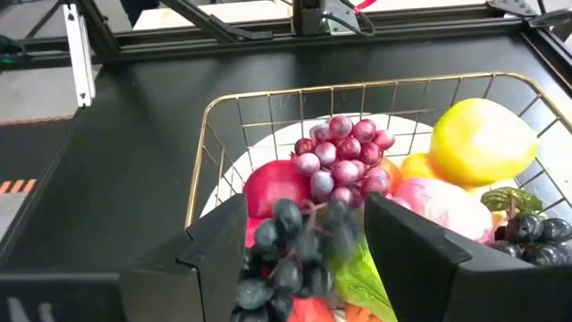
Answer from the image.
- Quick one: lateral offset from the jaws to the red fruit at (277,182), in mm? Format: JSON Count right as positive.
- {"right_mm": -17}
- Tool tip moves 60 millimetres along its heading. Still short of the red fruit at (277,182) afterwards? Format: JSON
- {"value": true}
